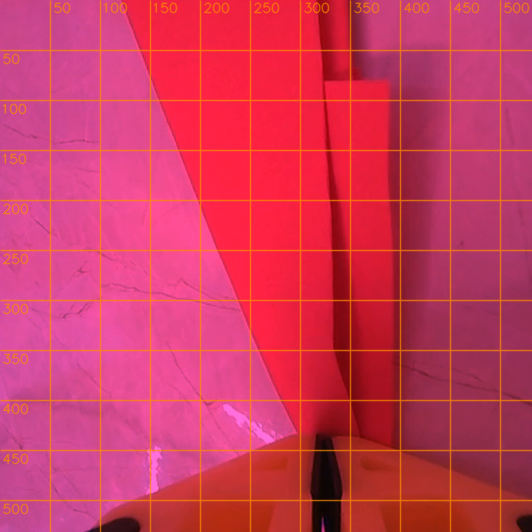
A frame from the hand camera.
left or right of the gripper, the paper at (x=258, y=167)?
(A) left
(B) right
A
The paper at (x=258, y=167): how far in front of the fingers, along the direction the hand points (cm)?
1.6 centimetres
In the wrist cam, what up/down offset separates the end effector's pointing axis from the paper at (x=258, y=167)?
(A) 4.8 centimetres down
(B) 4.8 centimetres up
B
